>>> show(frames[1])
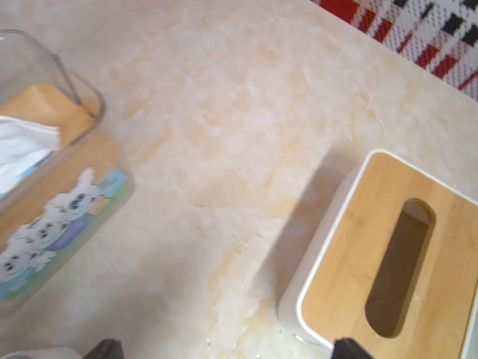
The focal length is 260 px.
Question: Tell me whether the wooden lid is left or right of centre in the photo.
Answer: Right.

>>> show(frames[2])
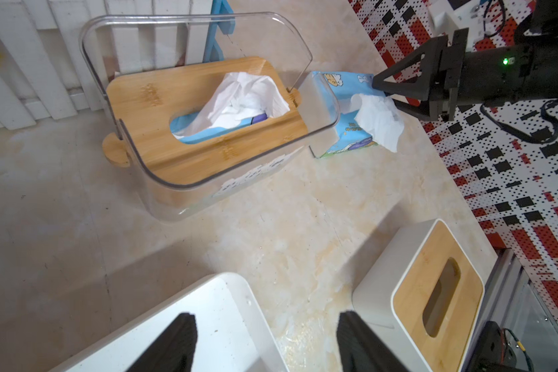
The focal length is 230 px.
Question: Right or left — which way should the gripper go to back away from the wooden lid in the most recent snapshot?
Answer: Right.

